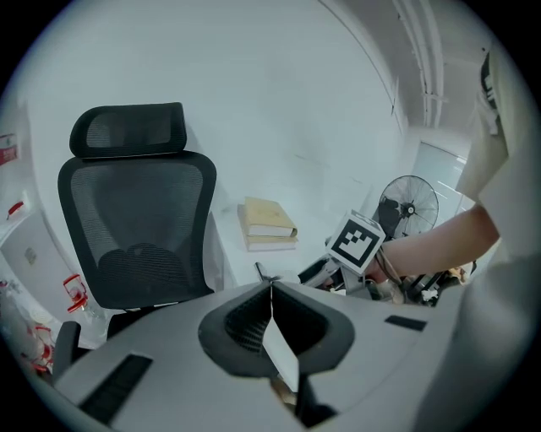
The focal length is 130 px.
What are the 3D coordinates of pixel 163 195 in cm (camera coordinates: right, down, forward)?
(-31.4, -6.3, 30.8)

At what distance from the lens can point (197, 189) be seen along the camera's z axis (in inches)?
14.18

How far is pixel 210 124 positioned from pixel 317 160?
23.82 inches

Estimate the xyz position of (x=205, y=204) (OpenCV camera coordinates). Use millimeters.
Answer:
(-210, -39, 387)

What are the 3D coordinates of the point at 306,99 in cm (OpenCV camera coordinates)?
(17.6, -57.8, 48.7)

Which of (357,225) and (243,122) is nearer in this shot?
(357,225)

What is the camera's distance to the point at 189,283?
1.311 feet

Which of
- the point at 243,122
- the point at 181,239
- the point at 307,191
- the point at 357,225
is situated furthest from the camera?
the point at 307,191

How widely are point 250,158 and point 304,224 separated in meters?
0.457

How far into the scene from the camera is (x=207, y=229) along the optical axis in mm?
514

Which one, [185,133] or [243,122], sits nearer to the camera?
[185,133]

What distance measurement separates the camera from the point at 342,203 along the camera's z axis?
1055 millimetres

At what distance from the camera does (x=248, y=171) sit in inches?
21.66

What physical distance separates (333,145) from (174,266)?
3.395 ft

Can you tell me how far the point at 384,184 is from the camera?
58.28 inches

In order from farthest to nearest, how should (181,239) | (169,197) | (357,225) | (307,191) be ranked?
(307,191) → (181,239) → (169,197) → (357,225)

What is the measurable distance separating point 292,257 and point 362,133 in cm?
110.9

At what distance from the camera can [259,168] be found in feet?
1.865

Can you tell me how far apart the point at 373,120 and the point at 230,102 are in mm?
1200

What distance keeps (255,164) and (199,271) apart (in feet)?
1.643

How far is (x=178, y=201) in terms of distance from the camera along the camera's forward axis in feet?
1.111

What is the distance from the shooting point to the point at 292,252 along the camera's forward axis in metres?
0.443

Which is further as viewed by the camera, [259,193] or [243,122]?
[259,193]
